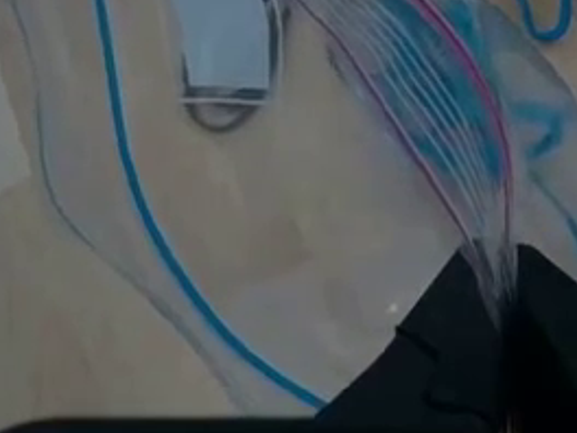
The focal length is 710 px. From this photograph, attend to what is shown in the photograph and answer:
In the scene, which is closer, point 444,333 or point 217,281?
point 444,333

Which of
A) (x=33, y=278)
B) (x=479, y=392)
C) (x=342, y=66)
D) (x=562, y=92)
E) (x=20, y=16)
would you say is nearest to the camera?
(x=479, y=392)

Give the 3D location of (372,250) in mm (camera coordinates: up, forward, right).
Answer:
(-11, 241, 29)

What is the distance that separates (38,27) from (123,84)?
4.8 centimetres

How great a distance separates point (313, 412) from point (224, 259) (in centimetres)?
6.0

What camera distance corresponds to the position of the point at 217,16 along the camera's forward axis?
277 mm

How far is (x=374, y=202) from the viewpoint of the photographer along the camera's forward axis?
244 mm

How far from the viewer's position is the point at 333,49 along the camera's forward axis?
25.6 centimetres

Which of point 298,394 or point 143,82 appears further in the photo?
point 143,82

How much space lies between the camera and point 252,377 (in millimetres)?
246

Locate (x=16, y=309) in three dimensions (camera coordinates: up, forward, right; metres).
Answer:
(-0.032, 0.279, -0.095)

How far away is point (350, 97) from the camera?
253mm

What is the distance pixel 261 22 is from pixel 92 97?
71 mm

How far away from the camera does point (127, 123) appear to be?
28.0 cm

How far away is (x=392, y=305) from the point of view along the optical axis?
23.5 centimetres

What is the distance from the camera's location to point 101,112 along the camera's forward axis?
28.5 centimetres

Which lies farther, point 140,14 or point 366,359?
point 140,14

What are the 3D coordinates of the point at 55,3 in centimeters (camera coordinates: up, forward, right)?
(8.6, 30.2, -9.2)

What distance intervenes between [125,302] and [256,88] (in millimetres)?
88

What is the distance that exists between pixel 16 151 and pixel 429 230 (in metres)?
0.162

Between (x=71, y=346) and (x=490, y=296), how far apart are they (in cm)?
21.3

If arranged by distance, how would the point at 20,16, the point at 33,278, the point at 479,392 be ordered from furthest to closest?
the point at 20,16 → the point at 33,278 → the point at 479,392

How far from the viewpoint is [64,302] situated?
27.4cm
